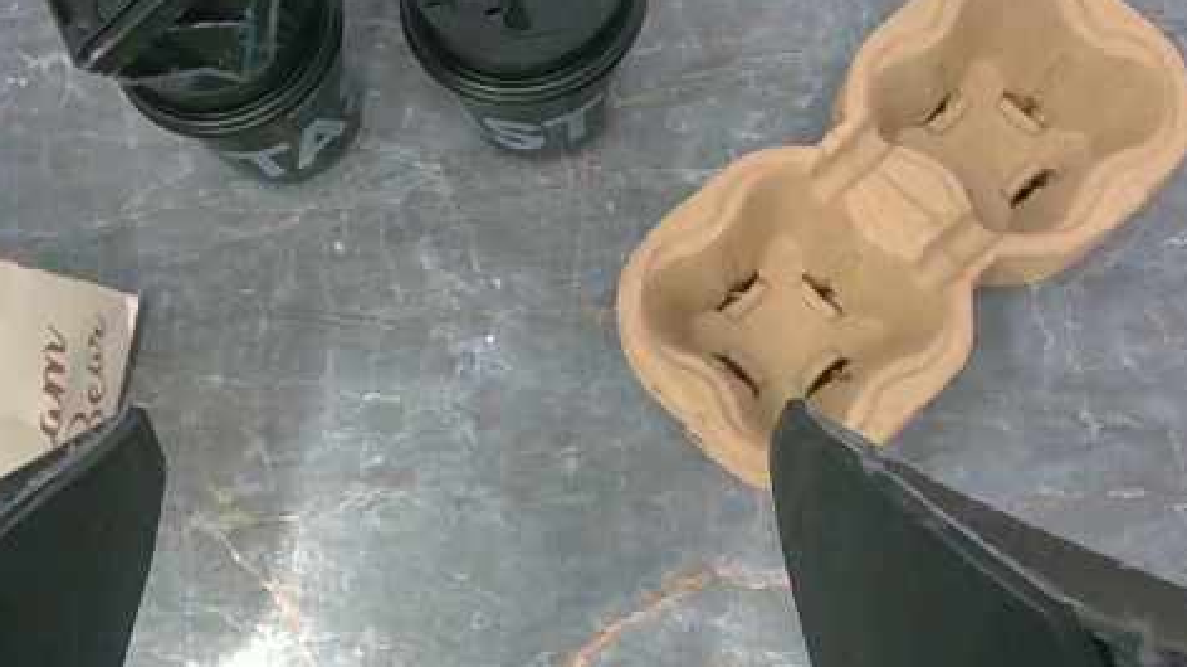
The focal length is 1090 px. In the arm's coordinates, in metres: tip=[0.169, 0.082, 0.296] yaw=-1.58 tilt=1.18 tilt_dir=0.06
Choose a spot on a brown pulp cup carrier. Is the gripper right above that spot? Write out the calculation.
Brown pulp cup carrier: pixel (1017, 106)
Where the gripper would land: (582, 568)
Gap right in the image: about 0.173 m
Gap up in the image: about 0.170 m
Image right, in the arm's axes = (cos(yaw), sin(yaw)) = (cos(-1.58), sin(-1.58)) = (-0.009, -1.000)
Image up, in the arm's axes = (-sin(yaw), cos(yaw)) = (1.000, -0.009)
Move = gap right * image right + gap up * image up = 0.173 * (-0.009, -1.000) + 0.170 * (1.000, -0.009) = (0.168, -0.175) m
Goal = tip + move = (0.169, 0.082) + (0.168, -0.175) = (0.337, -0.093) m
Length of the move = sqrt(0.168^2 + (-0.175)^2) = 0.243 m
Lined up (within 0.02 m)? 0.243 >= 0.02, so no
